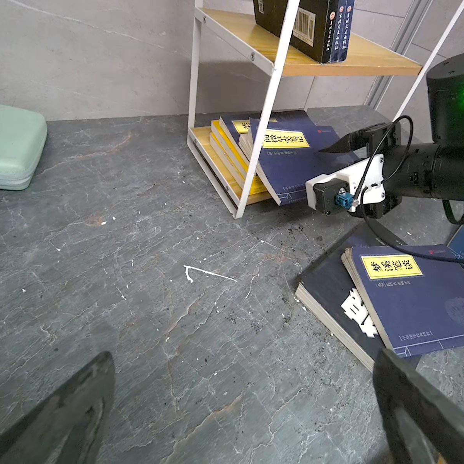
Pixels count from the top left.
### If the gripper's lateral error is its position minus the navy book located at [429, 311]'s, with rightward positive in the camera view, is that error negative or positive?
Negative.

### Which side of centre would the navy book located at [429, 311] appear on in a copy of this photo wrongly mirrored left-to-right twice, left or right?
Right.

